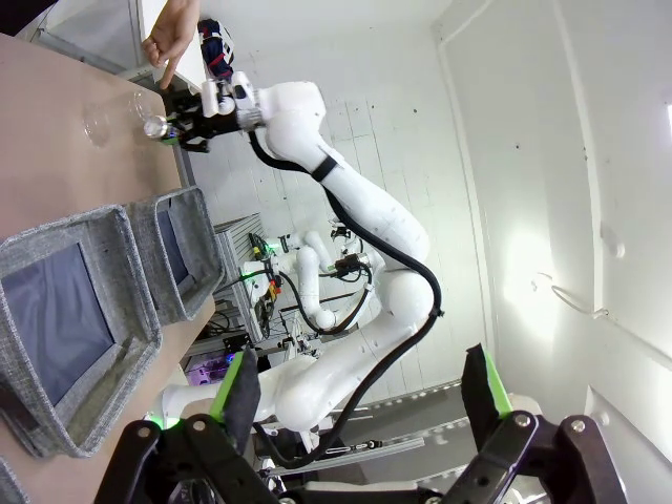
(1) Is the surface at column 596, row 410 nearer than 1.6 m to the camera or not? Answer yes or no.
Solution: no
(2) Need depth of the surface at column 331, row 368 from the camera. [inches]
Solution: 31.2
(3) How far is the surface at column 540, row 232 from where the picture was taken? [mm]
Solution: 2534
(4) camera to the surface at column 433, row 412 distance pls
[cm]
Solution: 374.0
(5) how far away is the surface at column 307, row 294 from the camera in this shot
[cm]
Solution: 188.5
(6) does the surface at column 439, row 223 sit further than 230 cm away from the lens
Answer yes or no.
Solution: yes
